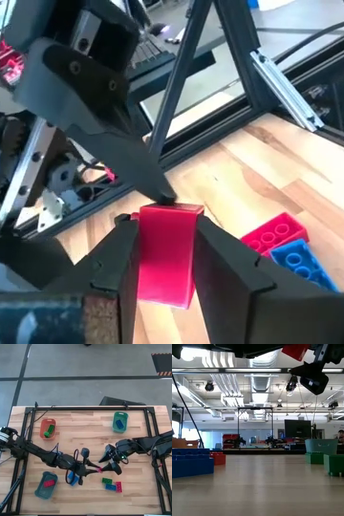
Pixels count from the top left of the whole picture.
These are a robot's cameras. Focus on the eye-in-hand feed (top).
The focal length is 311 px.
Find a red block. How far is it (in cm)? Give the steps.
Pixel: (167, 250)
Edges: (157, 303), (168, 206)
Apparent size = sqrt((168 - 157)^2 + (303 - 206)^2) = 98 px
True size: about 3.2 cm
Depth = focal length * true size / apparent size = 311 * 3.2 / 98 = 10.2 cm
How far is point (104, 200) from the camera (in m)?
0.533
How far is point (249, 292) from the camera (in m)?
0.061
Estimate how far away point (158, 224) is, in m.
0.100
